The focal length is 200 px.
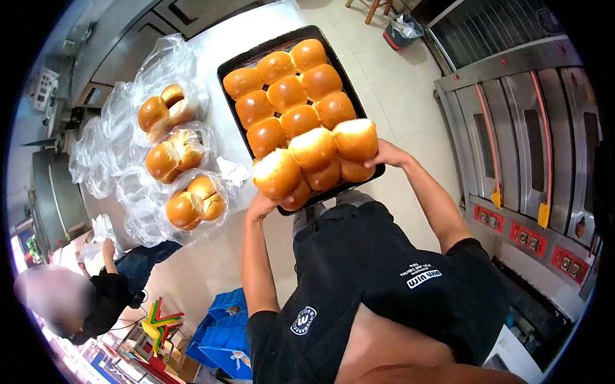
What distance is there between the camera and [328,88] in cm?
54.7

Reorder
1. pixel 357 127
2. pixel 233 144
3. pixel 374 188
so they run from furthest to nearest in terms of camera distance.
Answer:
pixel 374 188 > pixel 233 144 > pixel 357 127

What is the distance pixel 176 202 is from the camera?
52.0 centimetres

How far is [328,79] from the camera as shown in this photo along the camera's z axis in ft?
1.75

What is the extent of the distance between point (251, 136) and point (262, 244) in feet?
1.08

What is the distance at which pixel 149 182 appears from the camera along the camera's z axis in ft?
2.02

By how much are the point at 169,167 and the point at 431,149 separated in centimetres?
168.1

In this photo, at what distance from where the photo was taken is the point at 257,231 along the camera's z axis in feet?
1.74

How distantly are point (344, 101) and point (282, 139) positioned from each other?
0.23m

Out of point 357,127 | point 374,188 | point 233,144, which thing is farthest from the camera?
point 374,188

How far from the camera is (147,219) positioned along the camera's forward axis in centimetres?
67.3

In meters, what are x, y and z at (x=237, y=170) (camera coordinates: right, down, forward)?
(-0.252, -0.069, 0.669)

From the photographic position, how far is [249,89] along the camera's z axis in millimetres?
550

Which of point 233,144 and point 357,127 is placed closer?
point 357,127

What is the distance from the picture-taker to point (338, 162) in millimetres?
570

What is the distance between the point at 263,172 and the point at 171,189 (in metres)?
0.38

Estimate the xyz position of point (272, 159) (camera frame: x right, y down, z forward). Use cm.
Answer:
(-8.6, -7.5, 47.0)

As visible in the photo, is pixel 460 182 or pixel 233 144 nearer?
pixel 233 144

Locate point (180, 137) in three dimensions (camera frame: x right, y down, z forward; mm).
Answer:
(-418, -172, 528)

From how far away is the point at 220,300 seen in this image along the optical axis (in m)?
1.50

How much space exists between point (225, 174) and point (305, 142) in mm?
359

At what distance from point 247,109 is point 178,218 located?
1.329 feet
